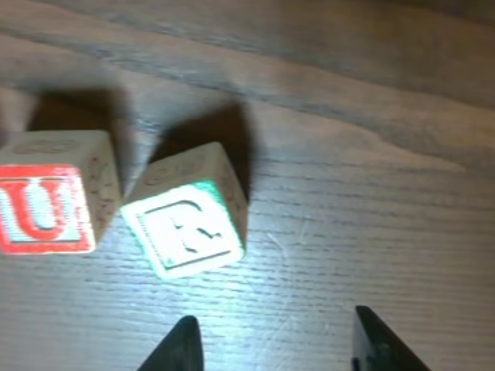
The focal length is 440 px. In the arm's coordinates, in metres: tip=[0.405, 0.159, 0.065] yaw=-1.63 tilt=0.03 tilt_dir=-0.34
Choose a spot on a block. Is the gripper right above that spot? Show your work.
Block: at (183, 210)
Going straight down, the gripper lands at: (265, 204)
Error right in the image ≈ -0.024 m
Error up in the image ≈ 0.012 m
Image right, in the arm's axes = (cos(yaw), sin(yaw)) = (cos(-1.63), sin(-1.63)) = (-0.059, -0.998)
Image up, in the arm's axes = (-sin(yaw), cos(yaw)) = (0.998, -0.059)
Move = error right * image right + error up * image up = -0.024 * (-0.059, -0.998) + 0.012 * (0.998, -0.059) = (0.013, 0.023) m
New position = tip + move = (0.405, 0.159) + (0.013, 0.023) = (0.418, 0.182) m
Length of the move = sqrt(0.013^2 + 0.023^2) = 0.026 m
Lined up (within 0.02 m)? 0.026 >= 0.02, so no
